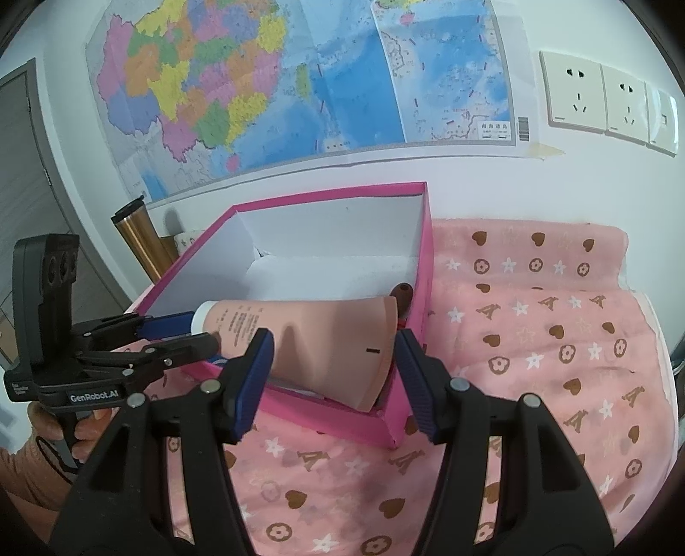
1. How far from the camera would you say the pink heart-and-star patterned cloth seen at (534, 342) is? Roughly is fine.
0.19 m
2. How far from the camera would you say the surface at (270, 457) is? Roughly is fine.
0.19 m
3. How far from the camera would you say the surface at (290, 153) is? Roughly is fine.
0.34 m
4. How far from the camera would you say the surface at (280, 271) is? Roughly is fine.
0.39 m
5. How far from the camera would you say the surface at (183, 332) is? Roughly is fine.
0.20 m
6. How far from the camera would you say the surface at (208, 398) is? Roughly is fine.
0.07 m
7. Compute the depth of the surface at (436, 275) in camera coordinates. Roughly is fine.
0.30 m
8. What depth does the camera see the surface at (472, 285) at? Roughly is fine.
0.28 m
